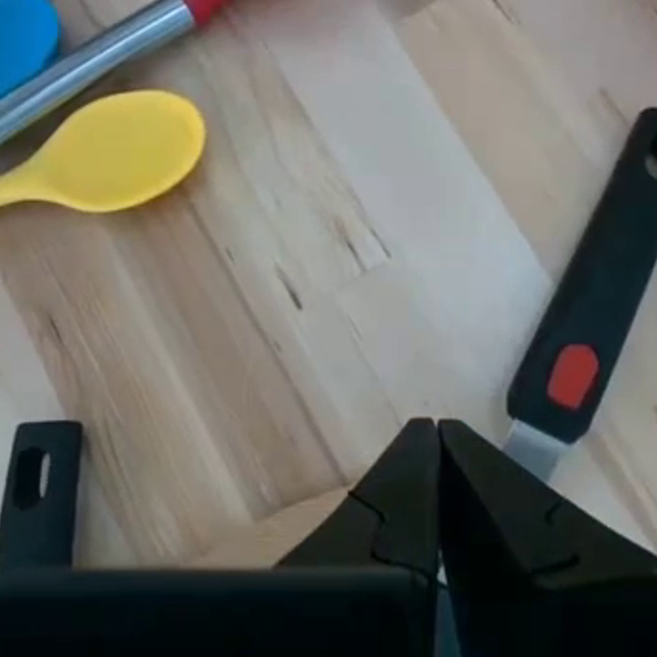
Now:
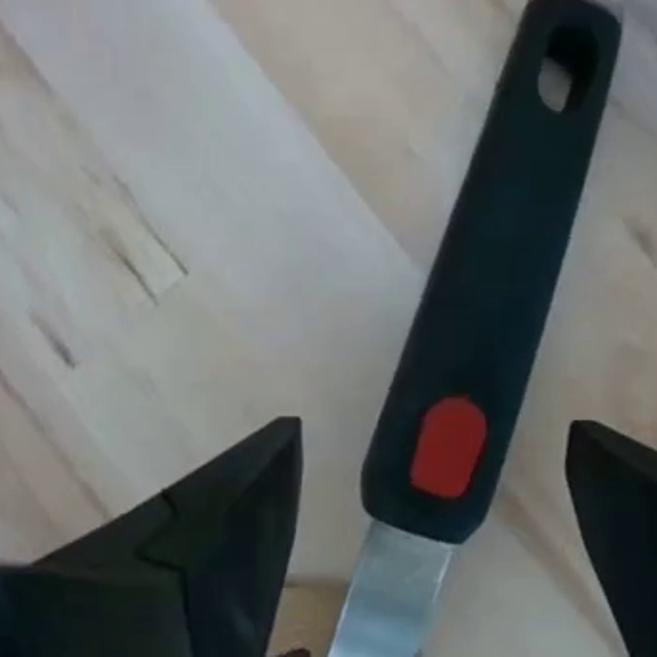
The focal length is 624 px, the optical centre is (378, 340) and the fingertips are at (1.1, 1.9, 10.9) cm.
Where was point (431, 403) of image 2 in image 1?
[565, 346]
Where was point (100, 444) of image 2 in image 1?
[311, 363]
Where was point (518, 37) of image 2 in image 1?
[631, 133]
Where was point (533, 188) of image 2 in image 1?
[638, 224]
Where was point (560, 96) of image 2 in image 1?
out of view
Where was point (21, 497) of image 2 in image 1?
[250, 394]
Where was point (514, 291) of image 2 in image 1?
[621, 286]
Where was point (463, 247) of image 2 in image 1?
[591, 254]
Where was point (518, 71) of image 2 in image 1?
[631, 153]
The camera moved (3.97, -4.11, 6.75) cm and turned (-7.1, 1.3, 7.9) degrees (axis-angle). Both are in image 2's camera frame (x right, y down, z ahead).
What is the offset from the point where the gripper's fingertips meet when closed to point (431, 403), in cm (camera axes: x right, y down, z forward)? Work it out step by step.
Same point in image 1: (565, 346)
Lens distortion: small
Without the rotation = (565, 346) rotated by (7.1, -1.3, -7.9) degrees = (545, 244)
Parallax in y = 244 − 403 = -159 px
Pixels from centre = 244 − 340 = -96 px
Depth = (focal length × move down − pixels from centre × move ahead) ÷ parallax = (624 × (-4.11) − (-96) × 6.75) ÷ (-159) = (-2564.64 − (-648)) ÷ (-159) = -1916.64 ÷ (-159) = 12.1 cm
Right of the camera = (x − centre x) × depth ÷ focal length = (431 − 378) × 12.1 ÷ 624 = 1.0 cm
Down from the camera = (y − centre y) × depth ÷ focal length = (403 − 340) × 12.1 ÷ 624 = 1.2 cm
From the fingertips = (right, down, depth) − fingertips = (1.0, 1.2, 12.1) − (1.1, 1.9, 10.9) = (-0.1, -0.7, 1.2) cm
Between the fingers? maybe
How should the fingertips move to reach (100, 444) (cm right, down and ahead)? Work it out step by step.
Same point in image 1: (311, 363)
Lens distortion: small
Without the rotation = (311, 363) rotated by (7.1, -1.3, -7.9) degrees = (295, 296)
Parallax in x = 295 − 100 = 195 px
Pixels from centre = 295 − 378 = -83 px
Depth = (focal length × move right − pixels from centre × move ahead) ÷ parallax = (624 × 3.97 − (-83) × 6.75) ÷ 195 = (2477.28 − (-560.25)) ÷ 195 = 3037.53 ÷ 195 = 15.6 cm
Right of the camera = (x − centre x) × depth ÷ focal length = (100 − 378) × 15.6 ÷ 624 = -7.0 cm
Down from the camera = (y − centre y) × depth ÷ focal length = (444 − 340) × 15.6 ÷ 624 = 2.6 cm
From the fingertips = (right, down, depth) − fingertips = (-7.0, 2.6, 15.6) − (1.1, 1.9, 10.9) = (-8.1, 0.7, 4.7) cm
Between the fingers? no
